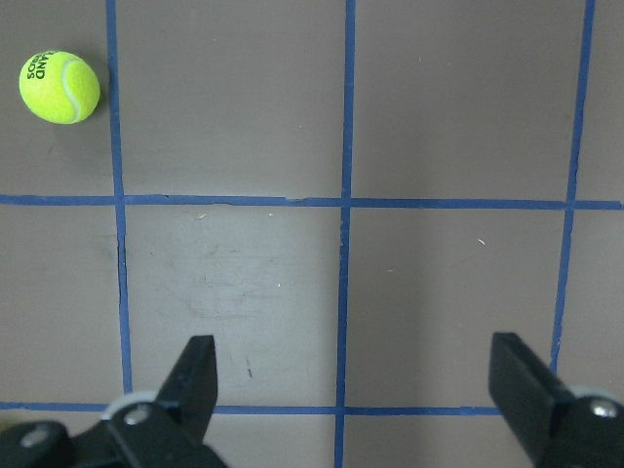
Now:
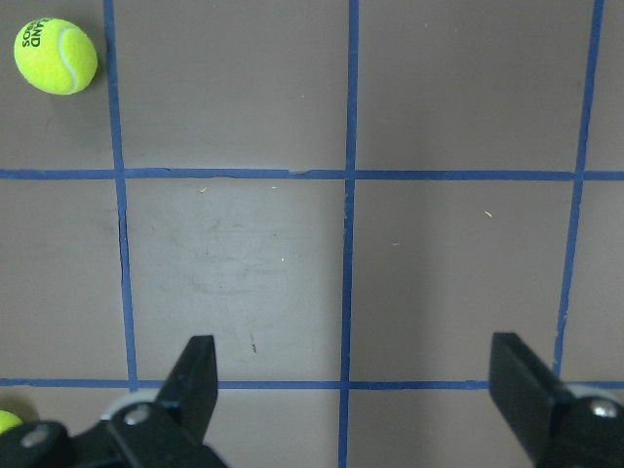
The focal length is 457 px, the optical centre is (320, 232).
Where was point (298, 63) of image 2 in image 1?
[296, 95]
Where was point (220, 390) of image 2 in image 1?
[216, 413]
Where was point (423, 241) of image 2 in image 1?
[418, 267]
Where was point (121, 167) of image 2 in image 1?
[121, 193]
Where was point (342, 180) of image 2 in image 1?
[338, 208]
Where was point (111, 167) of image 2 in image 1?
[111, 193]
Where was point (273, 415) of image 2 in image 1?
[268, 441]
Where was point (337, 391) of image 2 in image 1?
[333, 416]
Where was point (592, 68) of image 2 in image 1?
[581, 101]
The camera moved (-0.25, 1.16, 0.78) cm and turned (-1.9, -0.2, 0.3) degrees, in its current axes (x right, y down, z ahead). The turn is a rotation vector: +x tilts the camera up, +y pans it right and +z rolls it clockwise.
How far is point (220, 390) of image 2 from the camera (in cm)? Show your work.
In image 1: (216, 413)
Lens distortion: small
Without the rotation = (216, 413) rotated by (1.9, 0.2, -0.3) degrees = (220, 396)
Parallax in y = 396 - 390 = 6 px, too small to triangulate
Depth ≈ 51.8 cm
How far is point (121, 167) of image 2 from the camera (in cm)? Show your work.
In image 1: (121, 193)
Lens distortion: small
Without the rotation = (121, 193) rotated by (1.9, 0.2, -0.3) degrees = (122, 179)
Parallax in y = 179 - 167 = 12 px
Pixels from centre = 179 - 232 = -53 px
Depth = (focal length · move down - pixels from centre · move ahead) / parallax = (457 · 1.16 - (-53) · 0.78) / 12 = (530.12 - (-41.34)) / 12 = 571.46 / 12 = 47.6 cm
